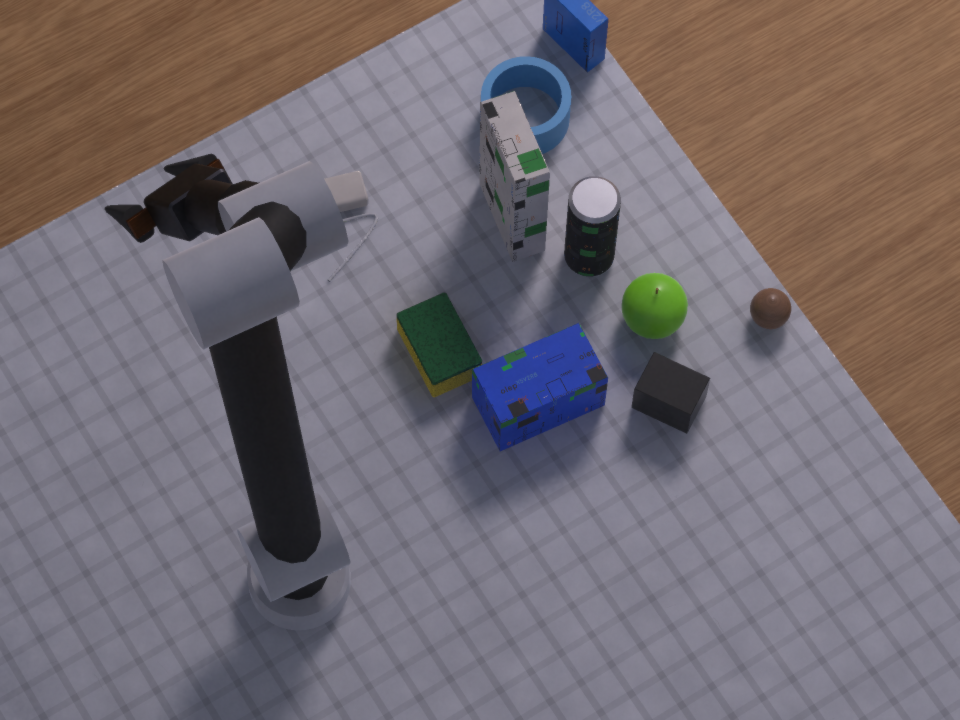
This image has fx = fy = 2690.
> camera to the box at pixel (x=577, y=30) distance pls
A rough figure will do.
2.9 m.
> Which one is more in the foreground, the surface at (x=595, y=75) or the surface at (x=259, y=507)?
The surface at (x=259, y=507).
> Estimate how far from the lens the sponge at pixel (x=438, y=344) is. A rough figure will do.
2.7 m.
